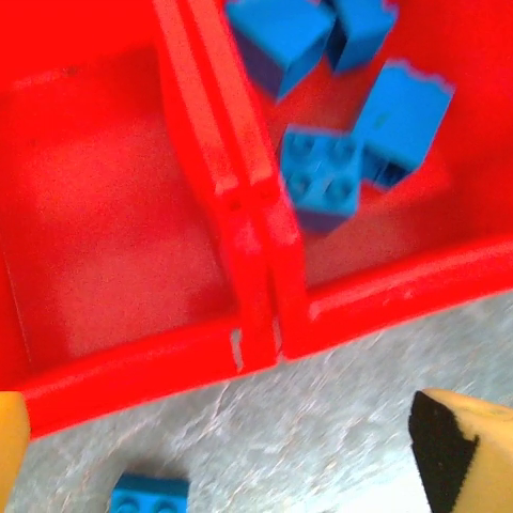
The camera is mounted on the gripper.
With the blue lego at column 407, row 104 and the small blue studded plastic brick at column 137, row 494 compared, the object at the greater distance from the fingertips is the blue lego.
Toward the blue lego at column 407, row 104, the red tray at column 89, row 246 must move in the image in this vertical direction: up.
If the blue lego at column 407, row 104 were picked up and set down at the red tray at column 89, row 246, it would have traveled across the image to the left.
